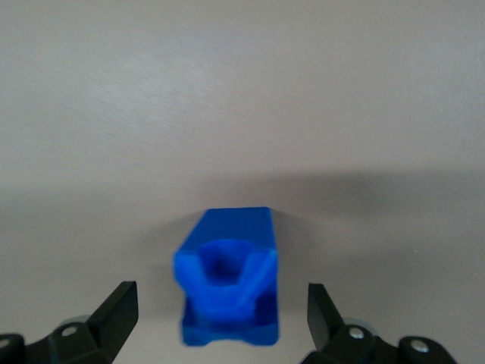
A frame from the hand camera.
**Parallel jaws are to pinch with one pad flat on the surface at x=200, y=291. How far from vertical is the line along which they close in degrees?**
24

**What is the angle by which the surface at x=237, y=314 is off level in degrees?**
14

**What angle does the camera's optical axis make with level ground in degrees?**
81

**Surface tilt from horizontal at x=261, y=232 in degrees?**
90

